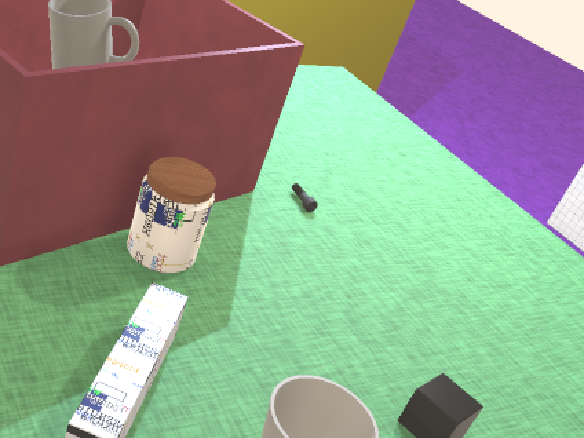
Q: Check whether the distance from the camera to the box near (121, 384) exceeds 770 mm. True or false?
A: False
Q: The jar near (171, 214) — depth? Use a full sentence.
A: The distance from the camera to the jar near (171, 214) is 766 mm.
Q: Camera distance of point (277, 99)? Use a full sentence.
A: Measured from the camera, point (277, 99) is 944 mm away.
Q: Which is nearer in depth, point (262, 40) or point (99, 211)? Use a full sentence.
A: In the depth comparison of point (262, 40) and point (99, 211), the closer one is point (99, 211).
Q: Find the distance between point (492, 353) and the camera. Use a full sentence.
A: From where the picture was taken, point (492, 353) is about 899 mm away.
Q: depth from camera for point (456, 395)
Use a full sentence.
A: In this image, the depth of point (456, 395) is roughly 737 mm.
